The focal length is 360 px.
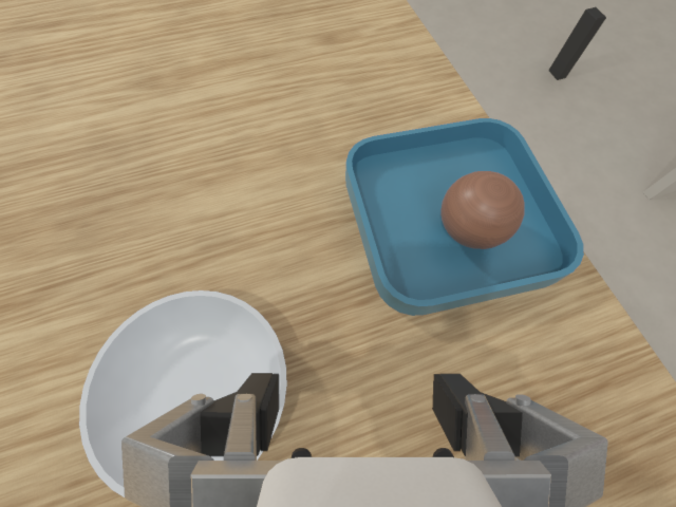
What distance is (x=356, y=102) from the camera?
307mm

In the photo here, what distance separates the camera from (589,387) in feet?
0.70

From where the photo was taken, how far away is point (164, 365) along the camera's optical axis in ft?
0.69

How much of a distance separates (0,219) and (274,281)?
19.9 centimetres

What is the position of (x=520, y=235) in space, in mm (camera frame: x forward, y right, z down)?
(251, 126, -13)

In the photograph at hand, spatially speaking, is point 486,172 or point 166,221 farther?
point 166,221

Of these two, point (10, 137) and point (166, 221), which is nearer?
point (166, 221)

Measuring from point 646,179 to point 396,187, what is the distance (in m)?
1.46

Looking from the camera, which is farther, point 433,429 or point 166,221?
point 166,221

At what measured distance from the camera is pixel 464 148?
0.28 meters

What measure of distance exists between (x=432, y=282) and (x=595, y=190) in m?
1.33

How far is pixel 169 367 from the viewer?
209 mm

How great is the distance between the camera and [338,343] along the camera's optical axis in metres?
0.22

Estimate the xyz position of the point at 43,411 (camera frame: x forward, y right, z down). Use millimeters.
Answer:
(202, -163, 88)

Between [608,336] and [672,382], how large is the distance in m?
0.04

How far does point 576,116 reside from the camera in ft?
4.58

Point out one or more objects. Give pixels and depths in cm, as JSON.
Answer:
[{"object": "bowl", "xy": [171, 369], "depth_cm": 20.9}, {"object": "tray", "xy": [416, 230], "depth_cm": 25.1}, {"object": "ball", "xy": [483, 209], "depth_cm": 20.7}]

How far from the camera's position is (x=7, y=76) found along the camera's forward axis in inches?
12.33
